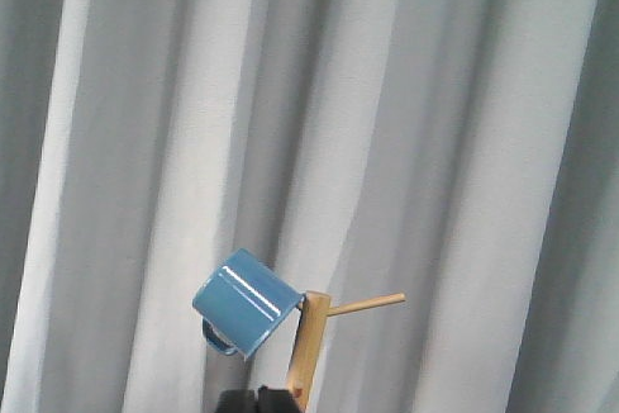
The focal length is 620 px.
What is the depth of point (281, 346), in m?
0.670
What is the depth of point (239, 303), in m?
0.489
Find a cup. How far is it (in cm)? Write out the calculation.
Location: (242, 302)
Opposite edges: (210, 277), (270, 332)
Size in the image = sqrt((270 - 210)^2 + (332 - 277)^2) = 81 px
True size: about 6.6 cm
Distance from the camera = focal length * true size / size in the image = 620 * 6.6 / 81 = 50.5 cm
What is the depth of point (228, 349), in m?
0.542
